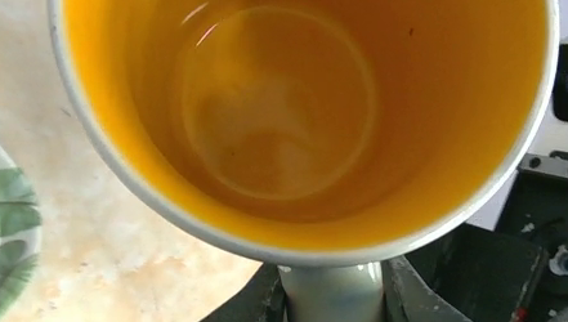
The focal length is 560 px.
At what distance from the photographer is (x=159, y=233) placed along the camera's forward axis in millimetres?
365

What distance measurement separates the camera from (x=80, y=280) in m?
0.31

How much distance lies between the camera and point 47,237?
0.30 meters

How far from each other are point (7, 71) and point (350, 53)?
0.700ft

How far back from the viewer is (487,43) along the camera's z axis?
10.9cm

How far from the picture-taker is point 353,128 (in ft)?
0.51

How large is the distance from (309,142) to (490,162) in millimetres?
68

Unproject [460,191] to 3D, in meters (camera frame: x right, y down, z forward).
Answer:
(0.031, 0.005, 0.096)

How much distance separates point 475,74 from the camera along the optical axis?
0.368 ft

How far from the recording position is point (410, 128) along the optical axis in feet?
0.45

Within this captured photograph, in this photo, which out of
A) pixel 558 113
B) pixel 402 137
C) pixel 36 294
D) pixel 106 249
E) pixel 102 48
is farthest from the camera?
pixel 106 249

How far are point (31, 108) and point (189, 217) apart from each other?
25.5cm

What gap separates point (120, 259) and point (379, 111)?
23.3cm

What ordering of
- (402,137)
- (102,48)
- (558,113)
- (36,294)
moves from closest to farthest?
1. (102,48)
2. (402,137)
3. (558,113)
4. (36,294)

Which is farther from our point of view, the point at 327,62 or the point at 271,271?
the point at 327,62

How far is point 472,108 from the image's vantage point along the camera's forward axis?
0.11 meters

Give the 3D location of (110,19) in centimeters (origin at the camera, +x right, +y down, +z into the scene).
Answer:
(-3.1, -2.6, 10.6)

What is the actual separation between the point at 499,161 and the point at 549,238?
178mm

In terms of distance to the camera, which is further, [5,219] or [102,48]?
[5,219]

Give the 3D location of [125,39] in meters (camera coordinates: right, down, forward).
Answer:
(-0.031, -0.024, 0.116)

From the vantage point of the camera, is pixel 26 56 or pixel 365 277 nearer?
pixel 365 277

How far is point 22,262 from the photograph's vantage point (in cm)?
27.1

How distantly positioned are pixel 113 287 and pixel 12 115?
4.31 inches
